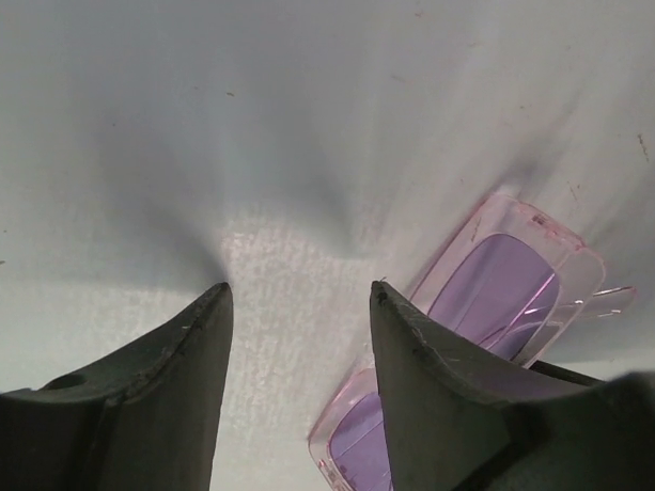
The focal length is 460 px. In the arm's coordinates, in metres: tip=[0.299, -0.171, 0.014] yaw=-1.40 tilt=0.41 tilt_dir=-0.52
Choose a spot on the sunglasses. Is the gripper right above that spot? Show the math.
Sunglasses: at (490, 300)
Where the gripper would land: (294, 277)
Gap right in the picture ≈ 0.082 m
Gap up in the picture ≈ -0.028 m
Picture right, in the arm's axes = (cos(yaw), sin(yaw)) = (cos(-1.40), sin(-1.40)) = (0.170, -0.985)
Picture up, in the arm's axes = (-sin(yaw), cos(yaw)) = (0.985, 0.170)
Move = gap right × picture right + gap up × picture up = 0.082 × (0.170, -0.985) + (-0.028) × (0.985, 0.170) = (-0.014, -0.086) m
New position = tip + move = (0.299, -0.171) + (-0.014, -0.086) = (0.285, -0.257) m
Length of the move = √((-0.014)² + (-0.086)²) = 0.087 m
Lined up (within 0.02 m)? 0.087 ≥ 0.02, so no
